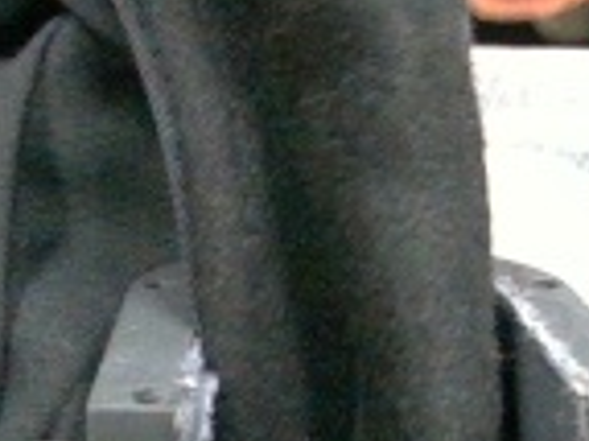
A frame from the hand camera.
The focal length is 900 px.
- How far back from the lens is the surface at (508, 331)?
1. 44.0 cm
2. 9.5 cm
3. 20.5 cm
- 2.
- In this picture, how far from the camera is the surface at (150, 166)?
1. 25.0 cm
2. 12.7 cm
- 2.
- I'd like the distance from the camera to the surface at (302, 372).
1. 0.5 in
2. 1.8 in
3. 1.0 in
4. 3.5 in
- 4.
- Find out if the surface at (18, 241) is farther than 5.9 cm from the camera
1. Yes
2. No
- 1.
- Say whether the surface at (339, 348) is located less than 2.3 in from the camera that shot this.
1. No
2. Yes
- 1.
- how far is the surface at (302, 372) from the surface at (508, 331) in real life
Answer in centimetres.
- 2.3 cm
